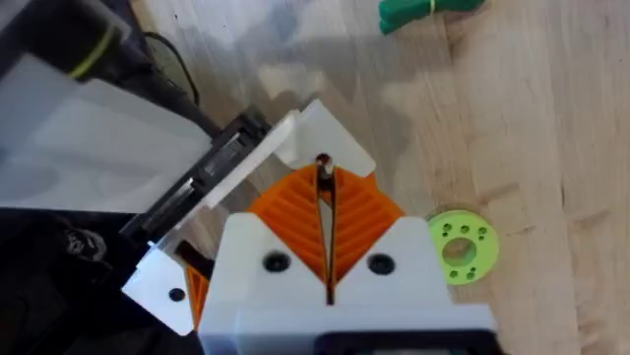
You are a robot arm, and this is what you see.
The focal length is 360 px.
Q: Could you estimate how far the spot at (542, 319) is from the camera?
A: 0.455m.
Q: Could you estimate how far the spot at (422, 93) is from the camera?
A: 0.377m.
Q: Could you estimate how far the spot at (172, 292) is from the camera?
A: 0.236m.
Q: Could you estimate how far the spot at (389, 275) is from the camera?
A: 0.109m.
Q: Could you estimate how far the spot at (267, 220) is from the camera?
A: 0.134m.
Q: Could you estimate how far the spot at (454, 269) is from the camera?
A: 0.416m.
